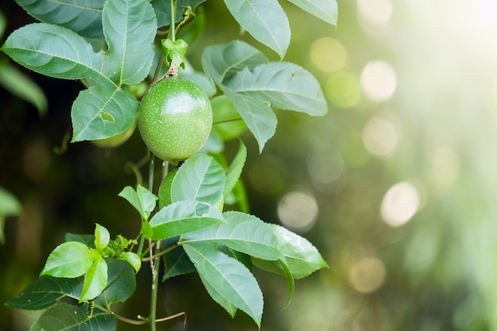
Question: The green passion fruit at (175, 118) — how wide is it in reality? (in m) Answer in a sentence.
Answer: I'd put it at 0.053 m.

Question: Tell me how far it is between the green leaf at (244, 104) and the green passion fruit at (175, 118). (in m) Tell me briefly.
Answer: Straight line: 0.075 m.

